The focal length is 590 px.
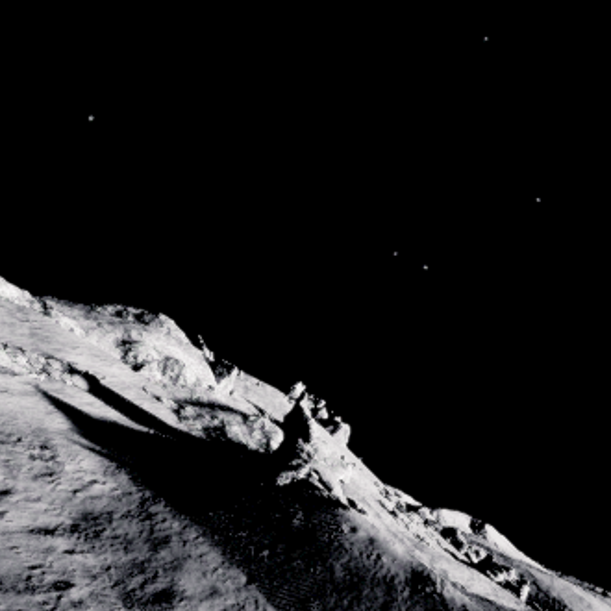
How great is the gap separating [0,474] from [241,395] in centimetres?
3762

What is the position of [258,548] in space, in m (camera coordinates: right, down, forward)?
(-1.50, 7.06, 17.16)

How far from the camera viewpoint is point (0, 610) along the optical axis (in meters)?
9.19

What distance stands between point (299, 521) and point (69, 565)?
9073mm

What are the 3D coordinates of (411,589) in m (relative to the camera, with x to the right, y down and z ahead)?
(2.72, 7.86, 17.23)

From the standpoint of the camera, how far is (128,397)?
32.3 m

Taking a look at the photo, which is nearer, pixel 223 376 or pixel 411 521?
pixel 223 376

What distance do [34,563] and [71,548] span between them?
65.7 inches

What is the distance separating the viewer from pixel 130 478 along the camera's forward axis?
20.0 metres

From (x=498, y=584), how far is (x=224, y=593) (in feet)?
82.5

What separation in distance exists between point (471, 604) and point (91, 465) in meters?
12.3

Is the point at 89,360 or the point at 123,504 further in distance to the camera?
the point at 89,360

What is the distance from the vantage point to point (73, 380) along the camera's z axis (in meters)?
28.4

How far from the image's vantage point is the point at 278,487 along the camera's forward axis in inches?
876

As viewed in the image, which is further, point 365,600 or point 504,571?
point 504,571

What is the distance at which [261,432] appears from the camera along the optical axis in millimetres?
37322

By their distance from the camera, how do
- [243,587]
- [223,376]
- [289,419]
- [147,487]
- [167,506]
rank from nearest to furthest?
[243,587] → [167,506] → [147,487] → [289,419] → [223,376]

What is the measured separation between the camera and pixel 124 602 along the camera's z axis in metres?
11.7

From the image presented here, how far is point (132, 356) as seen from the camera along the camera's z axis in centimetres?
3997

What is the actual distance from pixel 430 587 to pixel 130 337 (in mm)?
29755

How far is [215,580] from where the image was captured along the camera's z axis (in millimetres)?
14450

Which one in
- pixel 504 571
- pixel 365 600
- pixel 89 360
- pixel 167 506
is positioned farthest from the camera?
pixel 504 571

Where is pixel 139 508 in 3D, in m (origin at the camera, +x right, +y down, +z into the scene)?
(-5.15, 6.25, 17.50)
